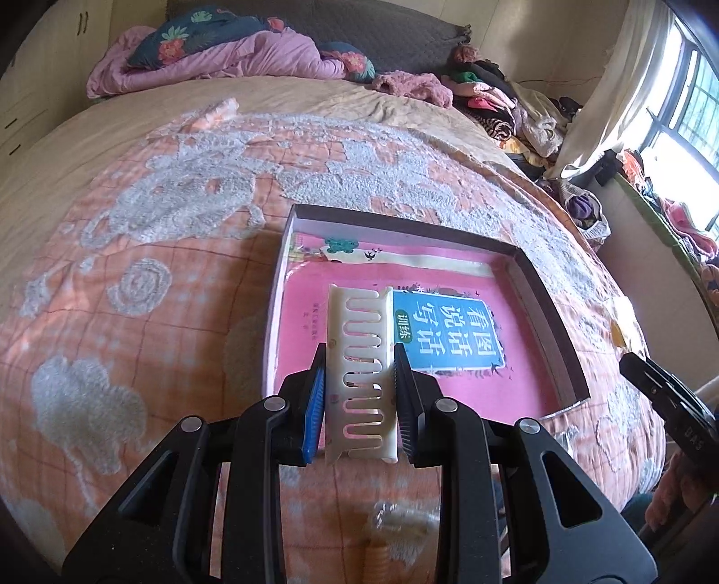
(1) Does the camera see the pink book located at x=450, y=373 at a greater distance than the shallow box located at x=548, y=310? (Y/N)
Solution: N
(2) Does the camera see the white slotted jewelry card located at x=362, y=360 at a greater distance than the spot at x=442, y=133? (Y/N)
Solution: N
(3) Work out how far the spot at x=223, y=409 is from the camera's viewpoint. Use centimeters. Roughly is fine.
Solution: 16 centimeters from the camera.
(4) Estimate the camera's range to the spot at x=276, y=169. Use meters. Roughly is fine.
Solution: About 0.37 meters from the camera.
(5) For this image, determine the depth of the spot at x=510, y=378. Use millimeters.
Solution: About 236 millimeters from the camera.
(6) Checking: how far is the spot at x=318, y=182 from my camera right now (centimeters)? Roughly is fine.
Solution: Maybe 37 centimeters.
